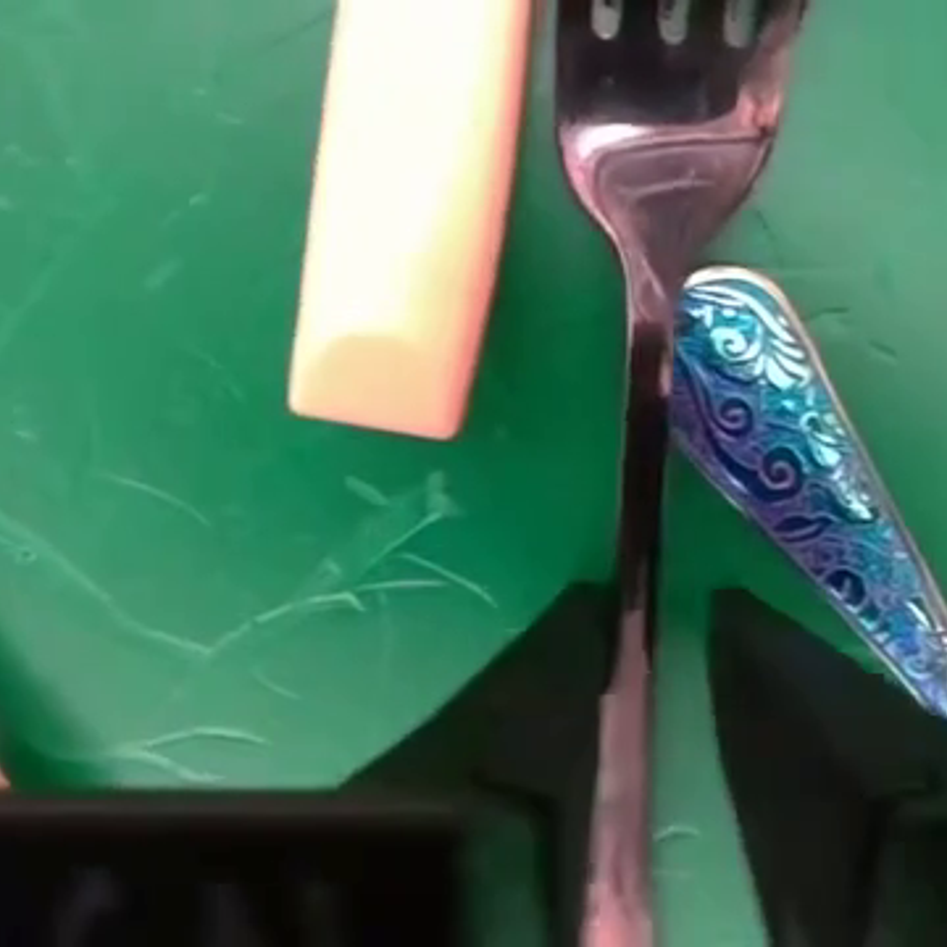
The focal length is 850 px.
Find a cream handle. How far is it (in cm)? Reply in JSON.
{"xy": [424, 56], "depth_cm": 7.7}
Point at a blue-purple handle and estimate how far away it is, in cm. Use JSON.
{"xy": [764, 432], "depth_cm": 9.2}
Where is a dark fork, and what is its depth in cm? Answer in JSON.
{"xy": [669, 101], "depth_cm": 8.1}
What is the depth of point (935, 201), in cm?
9.3
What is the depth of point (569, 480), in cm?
10.1
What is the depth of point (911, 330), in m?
0.097
